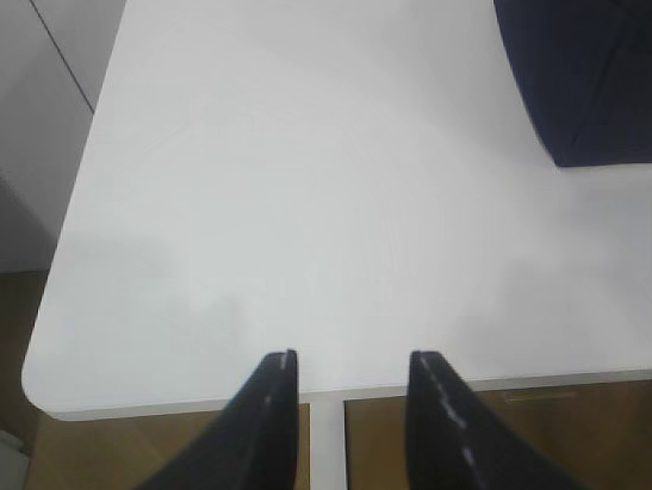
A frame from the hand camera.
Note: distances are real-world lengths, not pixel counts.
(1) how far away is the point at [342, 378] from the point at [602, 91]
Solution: 0.231 meters
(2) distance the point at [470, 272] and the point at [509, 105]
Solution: 0.157 meters
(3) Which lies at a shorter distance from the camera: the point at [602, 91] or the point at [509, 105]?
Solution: the point at [602, 91]
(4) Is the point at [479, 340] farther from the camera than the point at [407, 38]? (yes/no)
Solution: no
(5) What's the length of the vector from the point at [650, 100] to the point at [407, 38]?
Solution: 0.220 meters
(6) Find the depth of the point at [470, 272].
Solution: 0.376 meters
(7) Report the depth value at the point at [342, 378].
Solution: 0.346 meters
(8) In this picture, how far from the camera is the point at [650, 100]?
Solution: 0.356 meters
